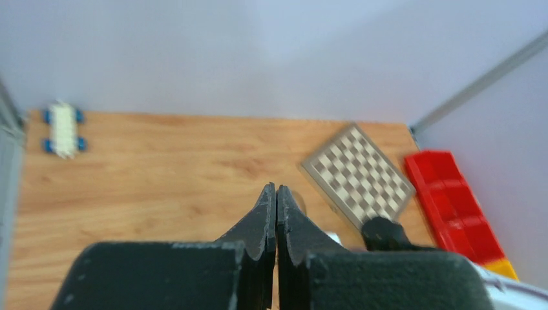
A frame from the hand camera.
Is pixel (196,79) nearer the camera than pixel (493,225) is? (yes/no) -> Yes.
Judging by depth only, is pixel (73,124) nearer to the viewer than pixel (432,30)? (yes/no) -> Yes.
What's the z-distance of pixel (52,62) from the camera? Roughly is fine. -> Approx. 462 millimetres.
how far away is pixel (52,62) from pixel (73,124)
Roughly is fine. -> Approx. 120 millimetres.
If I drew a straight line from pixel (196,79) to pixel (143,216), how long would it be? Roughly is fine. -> Approx. 293 millimetres.
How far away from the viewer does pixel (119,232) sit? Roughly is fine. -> Approx. 500 millimetres.
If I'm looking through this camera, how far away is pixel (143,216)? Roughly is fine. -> Approx. 529 millimetres.
